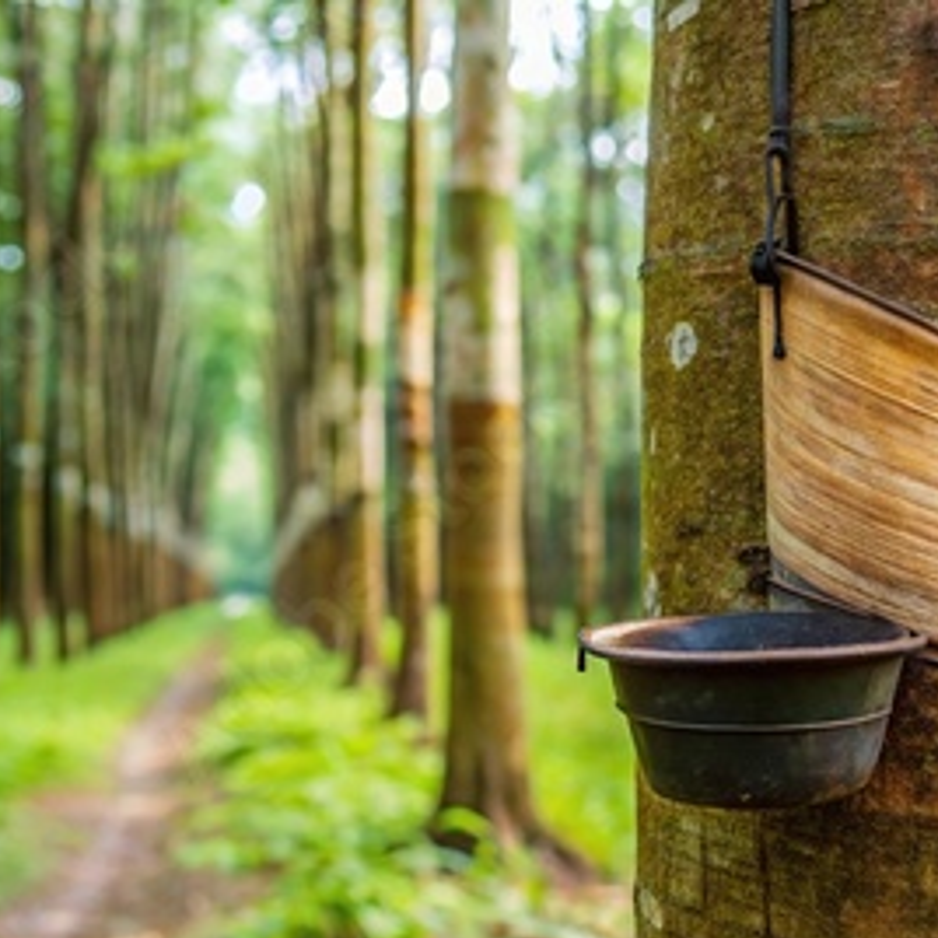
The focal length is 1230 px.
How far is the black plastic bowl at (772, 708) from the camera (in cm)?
116.2
